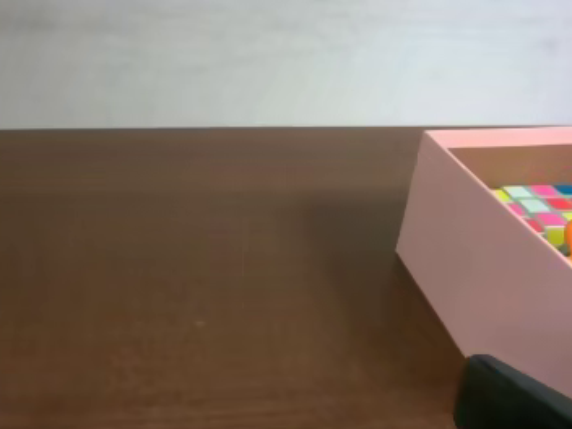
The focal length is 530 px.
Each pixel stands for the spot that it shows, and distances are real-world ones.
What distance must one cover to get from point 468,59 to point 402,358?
0.42 meters

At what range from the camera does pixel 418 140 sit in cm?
62.2

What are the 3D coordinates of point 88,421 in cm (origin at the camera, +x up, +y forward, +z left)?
(-11.2, 27.4, 10.6)

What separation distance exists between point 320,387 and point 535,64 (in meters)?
0.51

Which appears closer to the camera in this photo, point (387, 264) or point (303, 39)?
point (387, 264)

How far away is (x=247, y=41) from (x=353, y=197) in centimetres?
21.8

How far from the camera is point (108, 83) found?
577 mm

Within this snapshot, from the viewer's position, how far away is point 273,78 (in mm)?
607

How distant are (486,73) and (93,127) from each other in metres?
0.47

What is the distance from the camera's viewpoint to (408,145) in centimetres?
60.7

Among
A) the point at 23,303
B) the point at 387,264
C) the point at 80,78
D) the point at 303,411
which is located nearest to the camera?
the point at 303,411

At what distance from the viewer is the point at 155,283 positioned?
37.4cm

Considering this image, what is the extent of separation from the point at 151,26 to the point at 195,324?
1.172 ft

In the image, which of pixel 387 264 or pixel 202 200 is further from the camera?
pixel 202 200

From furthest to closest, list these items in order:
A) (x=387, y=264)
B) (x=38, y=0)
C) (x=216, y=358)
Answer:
1. (x=38, y=0)
2. (x=387, y=264)
3. (x=216, y=358)

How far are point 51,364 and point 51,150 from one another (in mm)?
307

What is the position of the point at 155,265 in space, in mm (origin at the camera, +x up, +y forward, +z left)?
(-39, 392, 99)

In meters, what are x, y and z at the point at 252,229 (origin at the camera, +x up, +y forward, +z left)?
(-0.013, 0.444, 0.029)

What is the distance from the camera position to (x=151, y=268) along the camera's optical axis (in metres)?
0.39

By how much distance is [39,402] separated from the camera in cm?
28.0

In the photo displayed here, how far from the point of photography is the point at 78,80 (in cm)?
56.8

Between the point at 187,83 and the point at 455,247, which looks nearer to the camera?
the point at 455,247

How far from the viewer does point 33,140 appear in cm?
55.5
